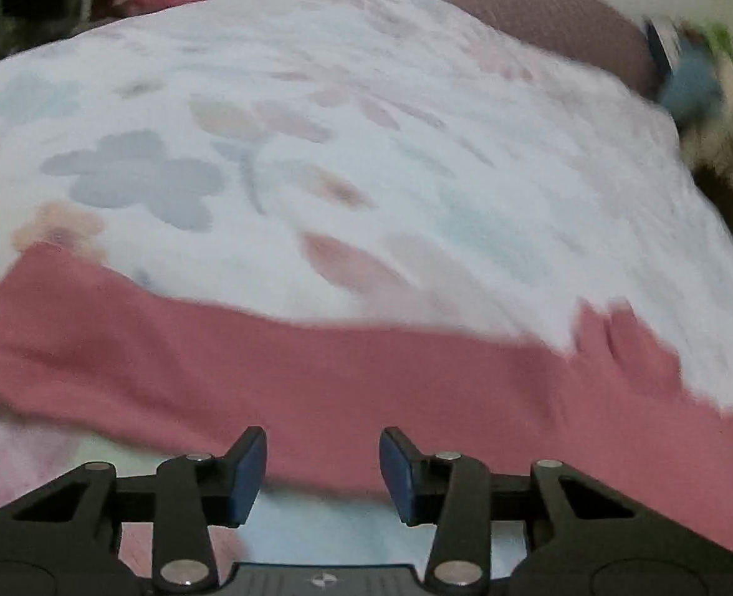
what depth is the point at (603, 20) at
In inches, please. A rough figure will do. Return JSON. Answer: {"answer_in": 62}
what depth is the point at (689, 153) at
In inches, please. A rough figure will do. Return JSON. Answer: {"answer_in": 64}
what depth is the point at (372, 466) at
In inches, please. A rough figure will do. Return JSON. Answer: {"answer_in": 10}
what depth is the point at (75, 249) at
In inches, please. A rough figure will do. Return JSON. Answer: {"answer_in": 11}
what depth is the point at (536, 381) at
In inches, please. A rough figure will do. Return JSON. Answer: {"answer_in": 14}
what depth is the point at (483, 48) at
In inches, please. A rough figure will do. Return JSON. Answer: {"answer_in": 56}
